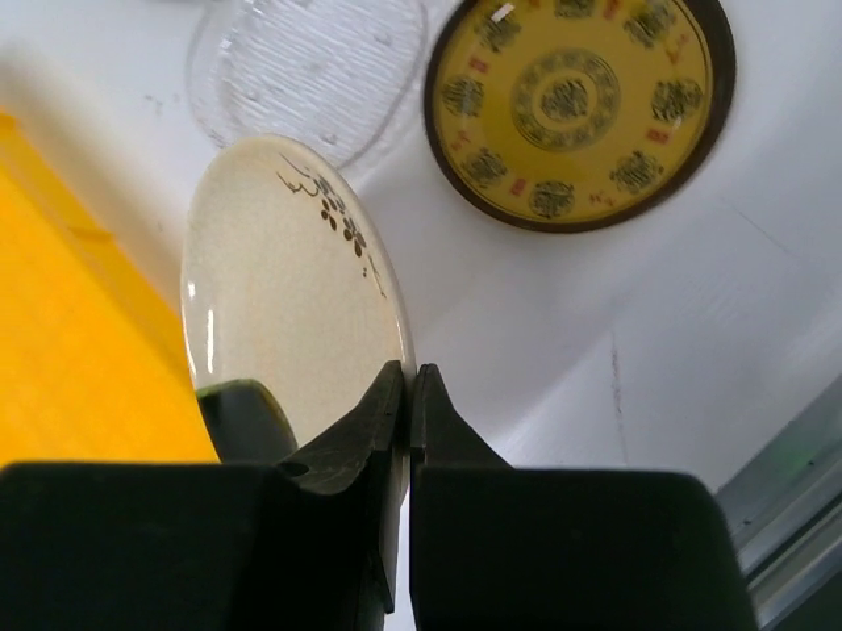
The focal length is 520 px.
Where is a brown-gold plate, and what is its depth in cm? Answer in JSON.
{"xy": [574, 112], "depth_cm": 27.1}
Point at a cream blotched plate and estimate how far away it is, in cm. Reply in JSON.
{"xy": [294, 314], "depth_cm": 18.6}
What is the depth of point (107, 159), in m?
0.353
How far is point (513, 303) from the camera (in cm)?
27.7
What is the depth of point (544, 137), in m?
0.274
